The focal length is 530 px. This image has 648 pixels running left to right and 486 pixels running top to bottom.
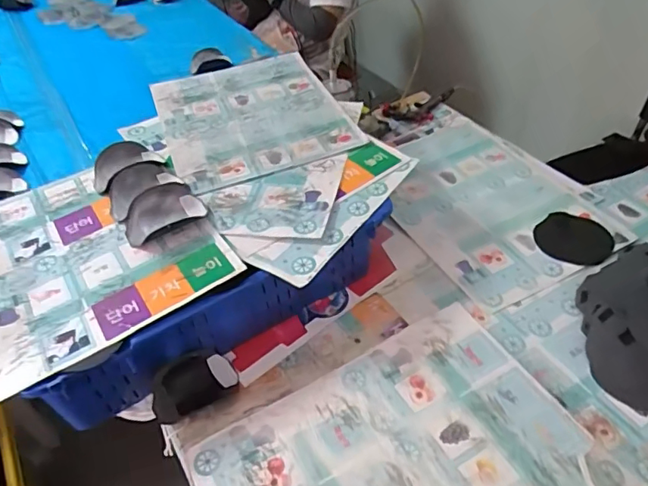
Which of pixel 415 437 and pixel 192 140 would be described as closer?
pixel 415 437

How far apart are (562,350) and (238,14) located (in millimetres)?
2410

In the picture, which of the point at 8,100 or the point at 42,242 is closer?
the point at 42,242

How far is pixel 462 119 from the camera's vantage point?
4.829 ft

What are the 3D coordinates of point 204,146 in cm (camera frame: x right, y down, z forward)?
(-25.9, -20.9, 114.9)

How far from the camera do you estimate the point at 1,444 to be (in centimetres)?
140.3

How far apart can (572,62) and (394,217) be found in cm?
108.0

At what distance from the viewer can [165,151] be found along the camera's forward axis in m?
1.13

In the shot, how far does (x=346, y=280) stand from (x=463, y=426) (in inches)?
13.70

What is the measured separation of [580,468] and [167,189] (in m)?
0.80

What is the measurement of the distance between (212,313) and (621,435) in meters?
0.66

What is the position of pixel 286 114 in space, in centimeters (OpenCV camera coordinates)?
(-8.6, -29.4, 121.7)

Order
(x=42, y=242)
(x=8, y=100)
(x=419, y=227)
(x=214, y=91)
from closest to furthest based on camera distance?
1. (x=42, y=242)
2. (x=419, y=227)
3. (x=214, y=91)
4. (x=8, y=100)

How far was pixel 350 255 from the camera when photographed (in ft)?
3.17

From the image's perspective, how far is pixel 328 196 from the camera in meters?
0.98

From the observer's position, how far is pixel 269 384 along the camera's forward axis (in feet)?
2.96

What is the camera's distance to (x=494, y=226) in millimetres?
1148

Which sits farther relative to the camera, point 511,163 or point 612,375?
point 511,163

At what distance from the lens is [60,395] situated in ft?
2.48

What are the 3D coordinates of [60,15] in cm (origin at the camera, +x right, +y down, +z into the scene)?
(-103.6, -89.6, 209.8)

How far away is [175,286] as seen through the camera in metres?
0.85

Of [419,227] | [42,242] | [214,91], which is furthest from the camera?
[214,91]
